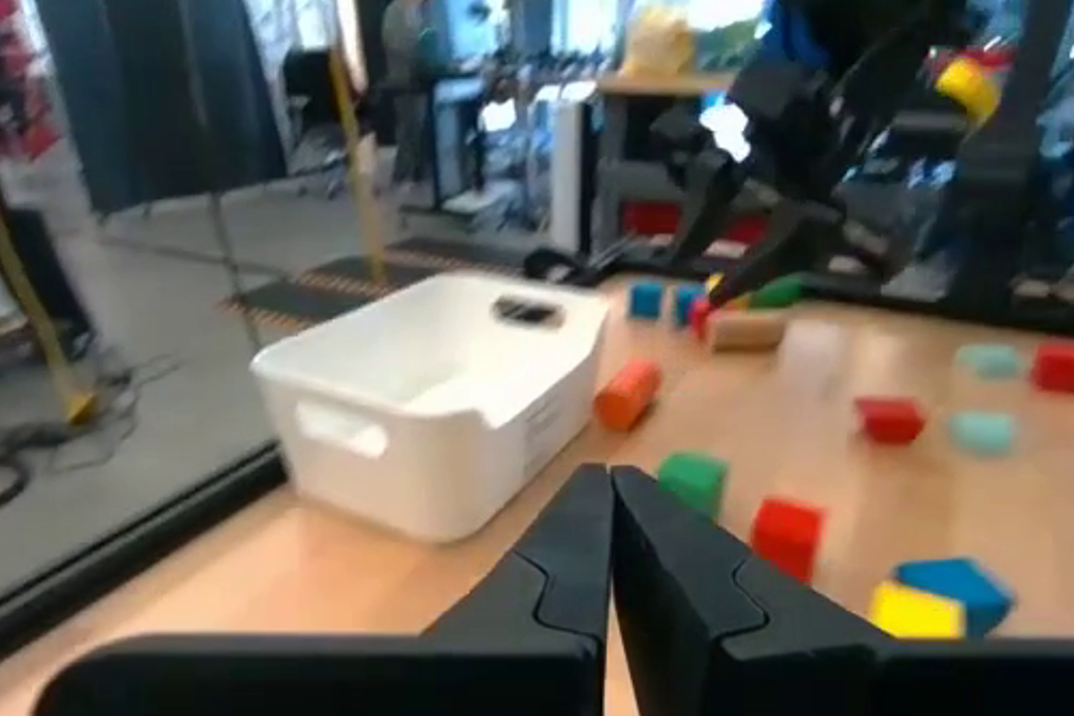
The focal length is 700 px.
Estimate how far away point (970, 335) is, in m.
0.623
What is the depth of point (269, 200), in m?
5.168
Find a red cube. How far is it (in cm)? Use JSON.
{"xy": [787, 526], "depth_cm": 32.4}
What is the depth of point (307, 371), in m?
0.405
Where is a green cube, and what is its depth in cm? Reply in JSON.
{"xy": [693, 474], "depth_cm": 36.6}
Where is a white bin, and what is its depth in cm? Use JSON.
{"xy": [425, 393], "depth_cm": 50.5}
